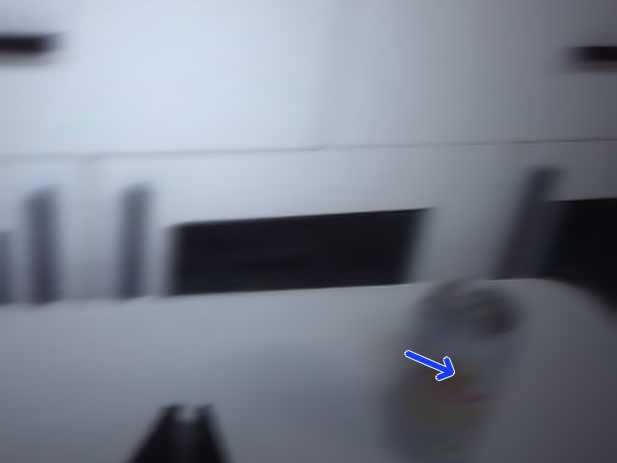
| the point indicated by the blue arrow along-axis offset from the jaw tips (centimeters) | 23 |
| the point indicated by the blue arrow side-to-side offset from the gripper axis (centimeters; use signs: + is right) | 13 |
